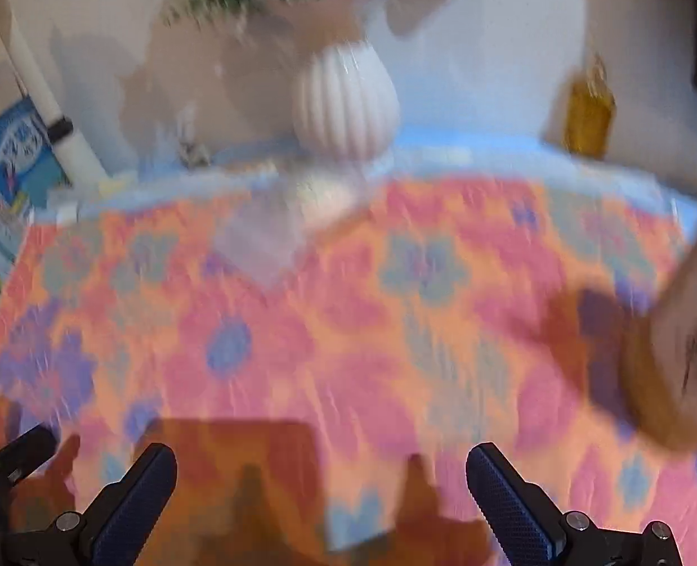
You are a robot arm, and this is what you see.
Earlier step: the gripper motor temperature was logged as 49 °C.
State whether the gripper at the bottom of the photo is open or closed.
The gripper is open.
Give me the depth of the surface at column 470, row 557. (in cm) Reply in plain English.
Looking through the camera, the surface at column 470, row 557 is about 10.4 centimeters away.
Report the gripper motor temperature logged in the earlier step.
The logged gripper motor temperature was 49 °C.
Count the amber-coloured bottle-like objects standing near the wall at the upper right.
Just one
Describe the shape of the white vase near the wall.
It is rounded and bulbous with vertical ribs.
